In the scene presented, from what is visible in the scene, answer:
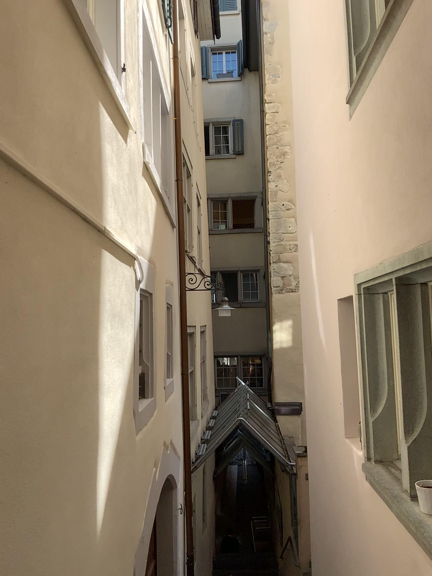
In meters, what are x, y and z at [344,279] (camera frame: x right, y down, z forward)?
(1.03, -0.06, 3.88)

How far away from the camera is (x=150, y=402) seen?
4238mm

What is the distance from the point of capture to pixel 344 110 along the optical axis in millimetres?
3645

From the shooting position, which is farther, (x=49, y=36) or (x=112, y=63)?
(x=112, y=63)

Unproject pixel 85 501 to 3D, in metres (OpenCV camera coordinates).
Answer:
(-0.63, 1.03, 2.30)

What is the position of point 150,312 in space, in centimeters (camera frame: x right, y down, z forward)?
(-63, 25, 456)

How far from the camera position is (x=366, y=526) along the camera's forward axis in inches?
130

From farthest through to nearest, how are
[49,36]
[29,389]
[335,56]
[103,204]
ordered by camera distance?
[335,56] > [103,204] > [49,36] > [29,389]

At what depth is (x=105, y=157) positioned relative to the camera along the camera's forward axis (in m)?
2.84

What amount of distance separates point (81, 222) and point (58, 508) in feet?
4.11

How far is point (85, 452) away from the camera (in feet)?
7.64

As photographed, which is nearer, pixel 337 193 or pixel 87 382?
pixel 87 382

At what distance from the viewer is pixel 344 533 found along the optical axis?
146 inches

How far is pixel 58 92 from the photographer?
2045mm

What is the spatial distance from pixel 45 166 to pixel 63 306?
58 centimetres

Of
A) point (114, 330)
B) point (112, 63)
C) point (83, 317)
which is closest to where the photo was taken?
point (83, 317)

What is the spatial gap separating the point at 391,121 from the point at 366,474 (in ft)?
7.68

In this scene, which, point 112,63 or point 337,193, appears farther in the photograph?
point 337,193

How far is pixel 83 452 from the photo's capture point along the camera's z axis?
7.52 ft

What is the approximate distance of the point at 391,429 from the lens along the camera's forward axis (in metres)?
2.87

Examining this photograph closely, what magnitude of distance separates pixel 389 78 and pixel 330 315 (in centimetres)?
251

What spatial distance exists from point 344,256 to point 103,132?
82.4 inches

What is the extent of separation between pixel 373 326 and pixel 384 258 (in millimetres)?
581
